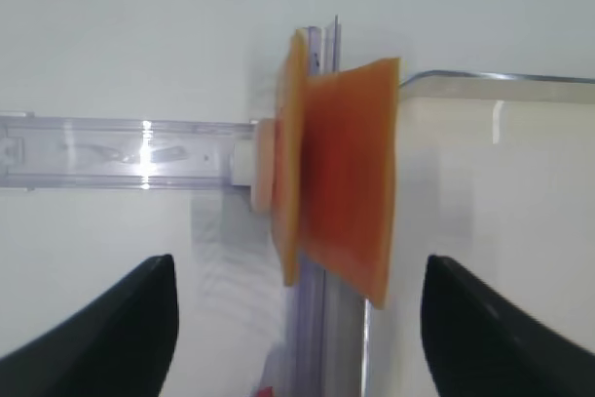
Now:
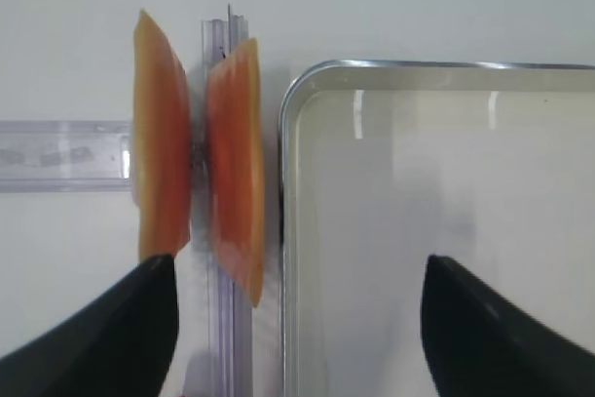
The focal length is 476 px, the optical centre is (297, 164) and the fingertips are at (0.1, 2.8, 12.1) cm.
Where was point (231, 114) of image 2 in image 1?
[355, 124]
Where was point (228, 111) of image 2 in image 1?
[348, 121]
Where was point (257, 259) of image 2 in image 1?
[384, 265]
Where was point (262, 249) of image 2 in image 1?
[388, 255]
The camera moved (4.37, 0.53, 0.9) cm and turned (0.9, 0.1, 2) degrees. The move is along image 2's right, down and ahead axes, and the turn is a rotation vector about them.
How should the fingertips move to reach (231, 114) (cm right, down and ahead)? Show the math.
Match in image 1: (355, 124)
Lens distortion: small
Corrected for the turn = (355, 124) rotated by (-0.9, -0.1, -2) degrees = (353, 130)
Shift in x = 353 - 231 = 122 px
Pixels from centre = 353 - 297 = 56 px
Depth = (focal length * move right - pixels from centre * move ahead) / shift = (476 * 4.37 - 56 * 0.9) / 122 = (2080.12 - 50.4) / 122 = 2029.72 / 122 = 16.6 cm
Right of the camera = (x - centre x) * depth / focal length = (231 - 297) * 16.6 / 476 = -2.3 cm
Down from the camera = (y - centre y) * depth / focal length = (114 - 164) * 16.6 / 476 = -1.7 cm
From the fingertips = (right, down, depth) - fingertips = (-2.3, -1.7, 16.6) - (0.1, 2.8, 12.1) = (-2.4, -4.5, 4.5) cm
Between the fingers? no
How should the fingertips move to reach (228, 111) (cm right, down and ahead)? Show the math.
Match in image 1: (348, 121)
Lens distortion: small
Corrected for the turn = (348, 121) rotated by (-0.9, -0.1, -2) degrees = (346, 127)
Shift in x = 346 - 228 = 118 px
Pixels from centre = 346 - 297 = 49 px
Depth = (focal length * move right - pixels from centre * move ahead) / shift = (476 * 4.37 - 49 * 0.9) / 118 = (2080.12 - 44.1) / 118 = 2036.02 / 118 = 17.3 cm
Right of the camera = (x - centre x) * depth / focal length = (228 - 297) * 17.3 / 476 = -2.5 cm
Down from the camera = (y - centre y) * depth / focal length = (111 - 164) * 17.3 / 476 = -1.9 cm
From the fingertips = (right, down, depth) - fingertips = (-2.5, -1.9, 17.3) - (0.1, 2.8, 12.1) = (-2.6, -4.7, 5.2) cm
Between the fingers? no
